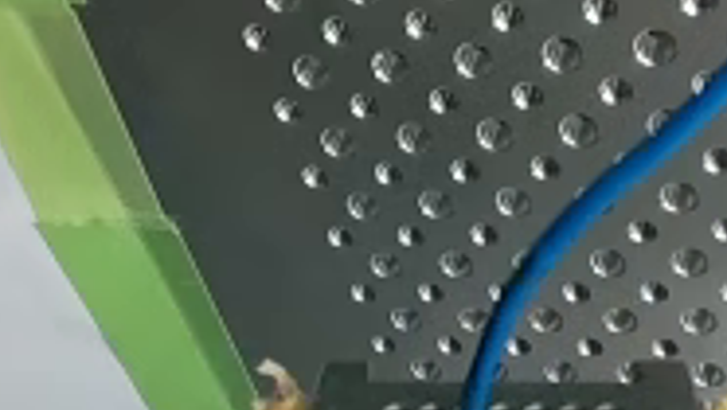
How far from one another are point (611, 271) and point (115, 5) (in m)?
0.14

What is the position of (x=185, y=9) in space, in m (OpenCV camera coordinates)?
(-0.041, -0.045, 0.283)

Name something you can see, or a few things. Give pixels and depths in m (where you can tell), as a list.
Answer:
- thin blue cable [666,130]
- green tape strip [134,290]: 0.358 m

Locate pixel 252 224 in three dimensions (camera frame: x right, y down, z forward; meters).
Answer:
(-0.030, 0.005, 0.324)

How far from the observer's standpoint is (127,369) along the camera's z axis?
0.39m

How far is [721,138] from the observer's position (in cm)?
25.7

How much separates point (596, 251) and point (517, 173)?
3.0 cm

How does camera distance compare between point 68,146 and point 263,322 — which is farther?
point 263,322

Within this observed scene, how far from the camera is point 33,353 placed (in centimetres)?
40.1

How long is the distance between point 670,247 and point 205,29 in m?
0.12

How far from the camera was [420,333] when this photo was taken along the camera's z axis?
0.33m

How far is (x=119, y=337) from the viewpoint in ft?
1.24

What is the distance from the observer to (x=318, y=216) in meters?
0.31

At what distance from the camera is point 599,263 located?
297mm

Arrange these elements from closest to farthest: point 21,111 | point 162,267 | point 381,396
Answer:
point 381,396 < point 21,111 < point 162,267

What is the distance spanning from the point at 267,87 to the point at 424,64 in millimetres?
42

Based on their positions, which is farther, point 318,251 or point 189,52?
point 318,251

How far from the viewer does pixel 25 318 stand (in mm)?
388
